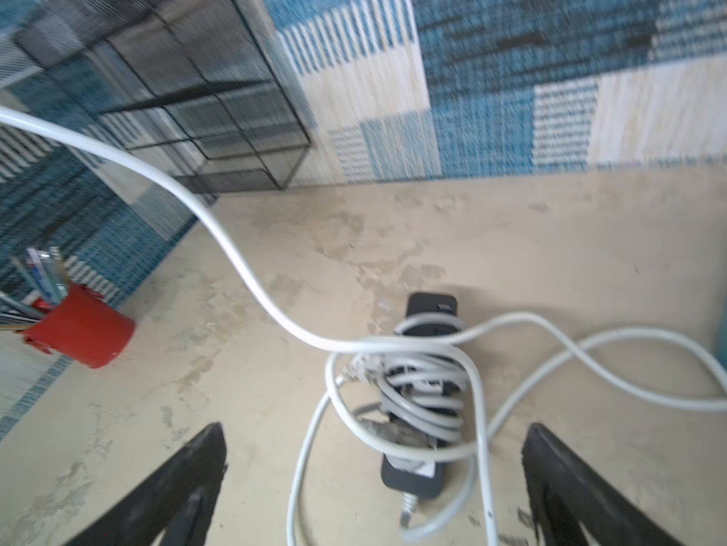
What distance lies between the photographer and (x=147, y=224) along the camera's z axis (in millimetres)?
744

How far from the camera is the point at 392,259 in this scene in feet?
1.451

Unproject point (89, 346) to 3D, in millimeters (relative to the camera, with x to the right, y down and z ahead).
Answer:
(-447, 111, 520)

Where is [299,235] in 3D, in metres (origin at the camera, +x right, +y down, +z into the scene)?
(-0.116, -0.063, 0.565)

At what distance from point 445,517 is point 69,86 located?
89.2cm

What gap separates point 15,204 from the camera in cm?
56.8

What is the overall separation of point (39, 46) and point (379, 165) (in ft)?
1.824

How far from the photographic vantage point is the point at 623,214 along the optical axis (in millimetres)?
348

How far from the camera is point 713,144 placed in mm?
344

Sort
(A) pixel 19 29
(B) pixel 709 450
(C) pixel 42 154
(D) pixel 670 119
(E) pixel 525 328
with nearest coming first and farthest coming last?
1. (B) pixel 709 450
2. (E) pixel 525 328
3. (D) pixel 670 119
4. (A) pixel 19 29
5. (C) pixel 42 154

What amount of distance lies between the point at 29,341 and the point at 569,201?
0.801 metres

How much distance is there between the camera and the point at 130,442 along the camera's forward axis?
0.419 metres

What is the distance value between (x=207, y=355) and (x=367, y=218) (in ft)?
1.039

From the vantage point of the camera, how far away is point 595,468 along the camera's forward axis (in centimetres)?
23.0

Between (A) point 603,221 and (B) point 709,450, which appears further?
(A) point 603,221

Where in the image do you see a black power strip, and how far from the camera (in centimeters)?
(430,302), 30.2 centimeters

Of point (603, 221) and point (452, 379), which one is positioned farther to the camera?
point (603, 221)

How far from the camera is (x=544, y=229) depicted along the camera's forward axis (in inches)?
14.87
